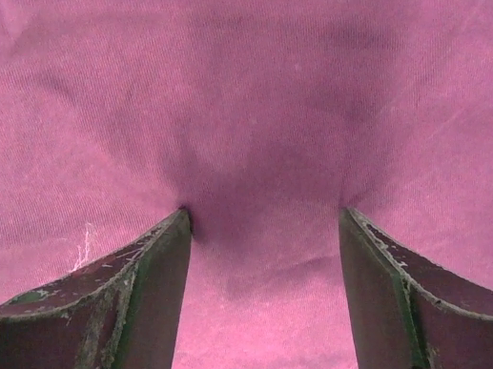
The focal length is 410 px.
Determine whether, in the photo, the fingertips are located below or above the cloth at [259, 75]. below
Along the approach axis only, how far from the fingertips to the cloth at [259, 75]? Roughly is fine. 0.03 m
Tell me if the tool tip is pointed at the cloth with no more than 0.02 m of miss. no
